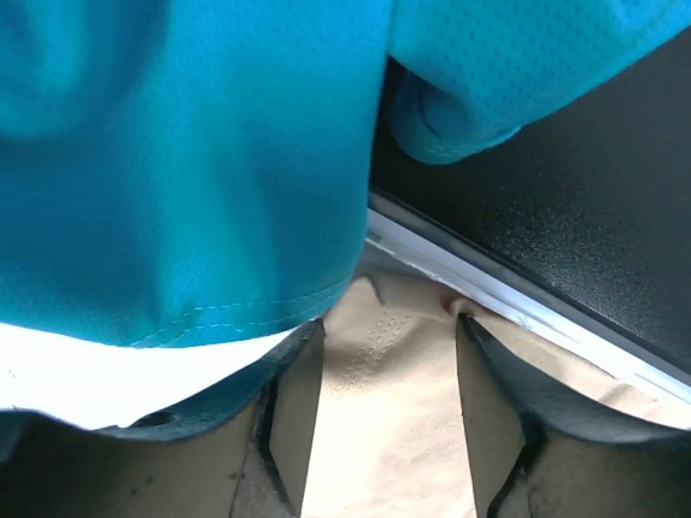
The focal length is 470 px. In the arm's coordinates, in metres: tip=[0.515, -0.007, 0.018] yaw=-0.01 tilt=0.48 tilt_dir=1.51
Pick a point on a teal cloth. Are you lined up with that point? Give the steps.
Teal cloth: at (188, 121)
Where the gripper would land: (387, 326)
Gap right in the picture ≈ -0.031 m
Gap up in the picture ≈ 0.069 m
Picture right, in the arm's axes = (cos(yaw), sin(yaw)) = (cos(-0.01), sin(-0.01)) = (1.000, -0.010)
Picture up, in the arm's axes = (-sin(yaw), cos(yaw)) = (0.010, 1.000)
Move = gap right × picture right + gap up × picture up = -0.031 × (1.000, -0.010) + 0.069 × (0.010, 1.000) = (-0.030, 0.069) m
Target = tip + move = (0.515, -0.007) + (-0.030, 0.069) = (0.485, 0.062) m
Length of the move = √((-0.030)² + 0.069²) = 0.075 m
Lined up (within 0.02 m)? 0.075 ≥ 0.02, so no
